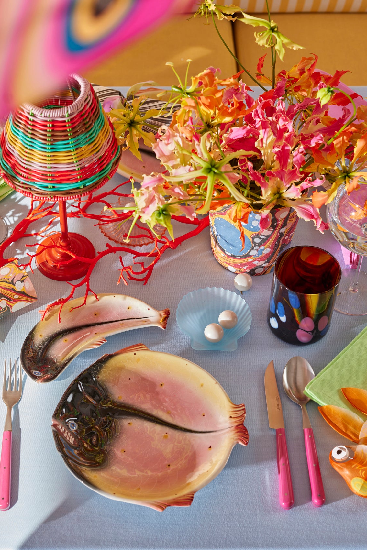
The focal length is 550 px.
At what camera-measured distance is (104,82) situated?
1768 mm

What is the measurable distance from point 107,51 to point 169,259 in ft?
1.16

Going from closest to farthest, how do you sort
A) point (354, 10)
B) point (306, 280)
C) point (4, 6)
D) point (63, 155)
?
point (4, 6)
point (63, 155)
point (306, 280)
point (354, 10)

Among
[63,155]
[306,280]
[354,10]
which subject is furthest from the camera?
[354,10]

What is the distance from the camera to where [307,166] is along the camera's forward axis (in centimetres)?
71

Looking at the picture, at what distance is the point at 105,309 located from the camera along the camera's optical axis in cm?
85

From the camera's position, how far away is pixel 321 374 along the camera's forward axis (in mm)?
773

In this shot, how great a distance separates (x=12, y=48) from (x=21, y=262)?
1.34 ft

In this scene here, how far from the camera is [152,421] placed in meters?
0.74

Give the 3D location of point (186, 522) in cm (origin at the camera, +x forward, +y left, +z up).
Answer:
(67, 0, -30)

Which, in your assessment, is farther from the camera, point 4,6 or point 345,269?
point 345,269

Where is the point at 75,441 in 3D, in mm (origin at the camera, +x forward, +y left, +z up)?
(697, 137, -213)

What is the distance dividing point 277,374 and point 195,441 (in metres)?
0.17

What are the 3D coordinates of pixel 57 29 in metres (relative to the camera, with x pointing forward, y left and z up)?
(0.62, 0.14, 0.28)

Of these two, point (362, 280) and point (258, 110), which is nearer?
point (258, 110)

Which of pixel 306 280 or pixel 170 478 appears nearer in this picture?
pixel 170 478

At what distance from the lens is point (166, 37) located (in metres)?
1.94

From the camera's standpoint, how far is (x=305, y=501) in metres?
0.68

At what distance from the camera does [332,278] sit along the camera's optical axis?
2.61 feet

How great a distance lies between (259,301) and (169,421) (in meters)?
0.26

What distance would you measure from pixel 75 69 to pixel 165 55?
130 cm

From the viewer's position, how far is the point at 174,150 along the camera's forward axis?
2.14 feet

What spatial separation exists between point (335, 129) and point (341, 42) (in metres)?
1.52
